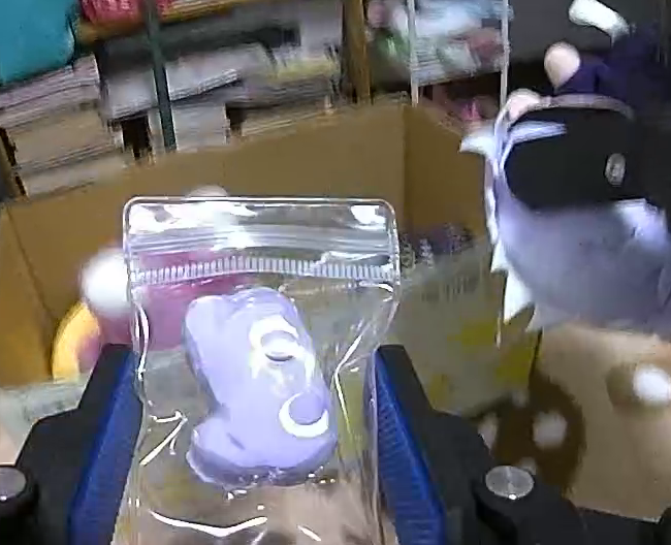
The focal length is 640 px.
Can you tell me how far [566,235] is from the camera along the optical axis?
145mm

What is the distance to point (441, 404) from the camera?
296 mm

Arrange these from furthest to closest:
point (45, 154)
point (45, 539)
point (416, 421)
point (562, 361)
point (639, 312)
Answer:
point (45, 154)
point (562, 361)
point (639, 312)
point (416, 421)
point (45, 539)

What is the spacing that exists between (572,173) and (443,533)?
3.43 inches

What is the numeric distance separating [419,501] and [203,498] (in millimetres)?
48

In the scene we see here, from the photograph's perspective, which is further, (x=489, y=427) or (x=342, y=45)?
(x=342, y=45)

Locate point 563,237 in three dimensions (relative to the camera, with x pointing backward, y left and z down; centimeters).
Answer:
(-14.6, -5.5, -0.7)

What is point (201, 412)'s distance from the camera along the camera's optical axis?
0.396ft

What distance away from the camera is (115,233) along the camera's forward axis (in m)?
0.332

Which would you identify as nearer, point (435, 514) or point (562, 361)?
point (435, 514)

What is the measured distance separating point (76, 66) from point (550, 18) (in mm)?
1165

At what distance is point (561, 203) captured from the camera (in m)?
0.140

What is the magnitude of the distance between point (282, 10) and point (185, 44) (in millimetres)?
191

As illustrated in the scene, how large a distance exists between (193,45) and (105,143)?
0.776 feet

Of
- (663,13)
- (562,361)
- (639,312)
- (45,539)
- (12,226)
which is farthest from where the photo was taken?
(663,13)

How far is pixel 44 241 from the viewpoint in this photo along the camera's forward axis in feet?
1.041

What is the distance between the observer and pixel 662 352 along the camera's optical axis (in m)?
0.343

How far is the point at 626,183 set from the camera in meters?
0.122

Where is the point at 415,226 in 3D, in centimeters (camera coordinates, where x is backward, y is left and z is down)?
(-39.8, -5.0, -2.8)

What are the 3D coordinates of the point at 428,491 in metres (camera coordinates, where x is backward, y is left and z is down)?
(-0.085, -0.013, 0.031)

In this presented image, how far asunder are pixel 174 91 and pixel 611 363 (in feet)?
2.990

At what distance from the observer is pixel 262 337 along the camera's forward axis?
0.390 feet

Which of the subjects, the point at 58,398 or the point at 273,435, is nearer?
the point at 273,435
